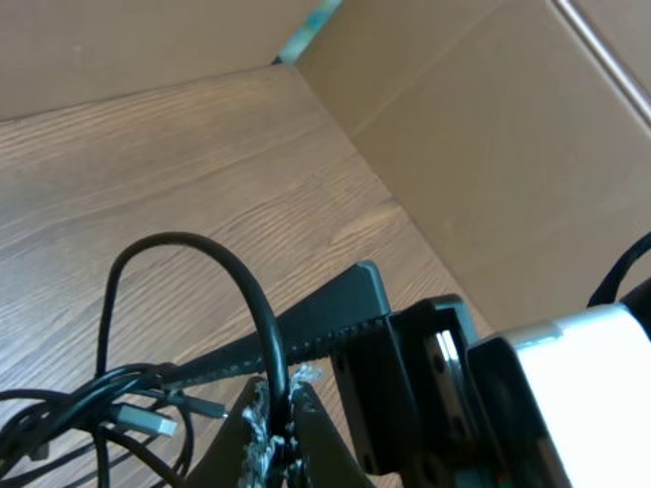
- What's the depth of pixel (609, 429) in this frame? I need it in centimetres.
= 8.4
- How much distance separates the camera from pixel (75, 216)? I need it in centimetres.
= 53.6
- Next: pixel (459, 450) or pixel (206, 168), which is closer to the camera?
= pixel (459, 450)
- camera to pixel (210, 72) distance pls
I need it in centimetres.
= 79.4
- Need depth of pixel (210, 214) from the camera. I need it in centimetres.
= 66.8
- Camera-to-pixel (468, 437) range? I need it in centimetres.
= 13.5
